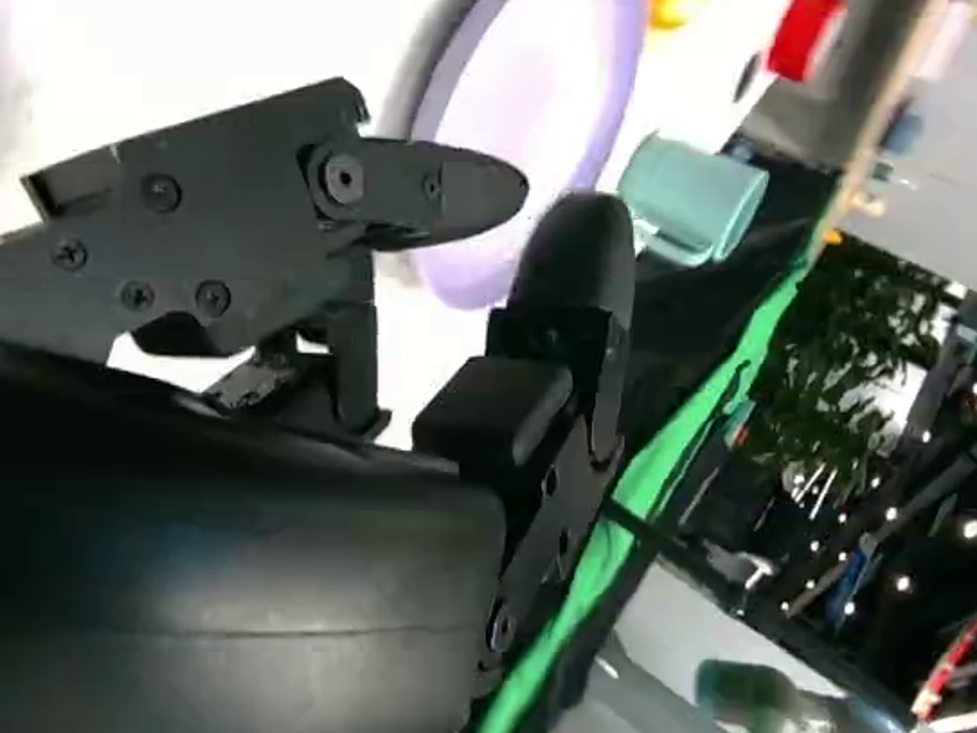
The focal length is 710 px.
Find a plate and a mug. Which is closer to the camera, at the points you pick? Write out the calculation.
Plate: at (535, 103), depth ≈ 37.2 cm
Mug: at (688, 200), depth ≈ 53.4 cm
Compare the depths: 37.2 < 53.4
Closer: plate
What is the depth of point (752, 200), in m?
0.554
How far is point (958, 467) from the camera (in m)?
4.241
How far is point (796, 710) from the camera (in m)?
1.286
